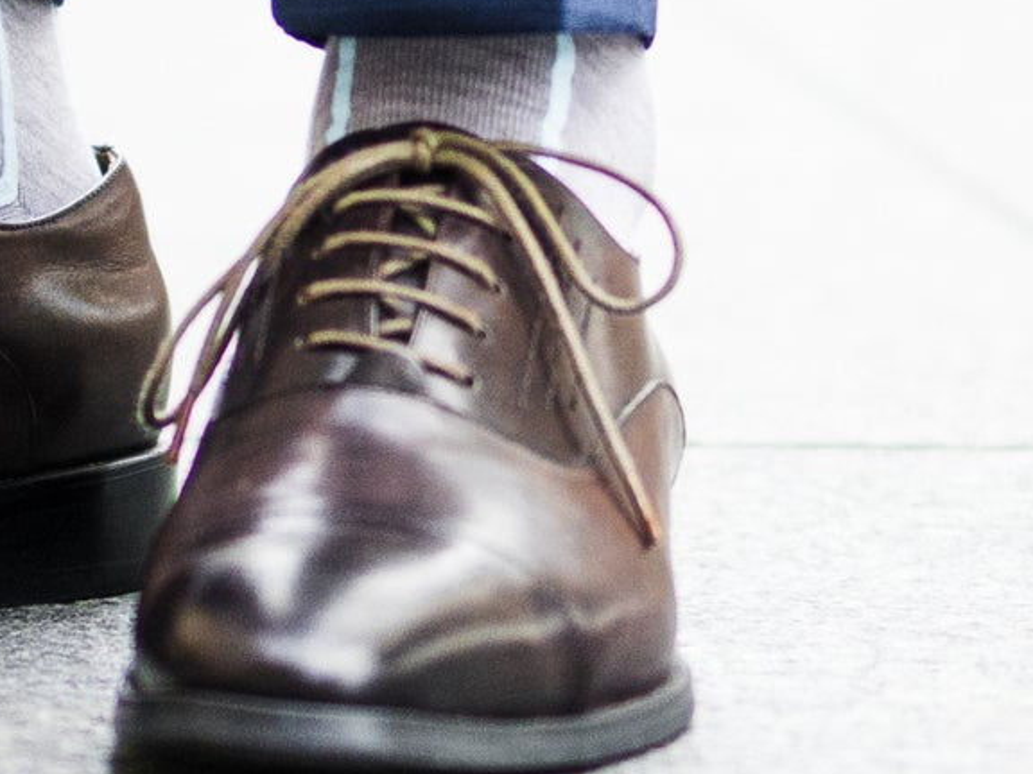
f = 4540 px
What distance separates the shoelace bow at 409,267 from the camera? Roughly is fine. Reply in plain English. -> The shoelace bow at 409,267 sits 972 millimetres from the camera.
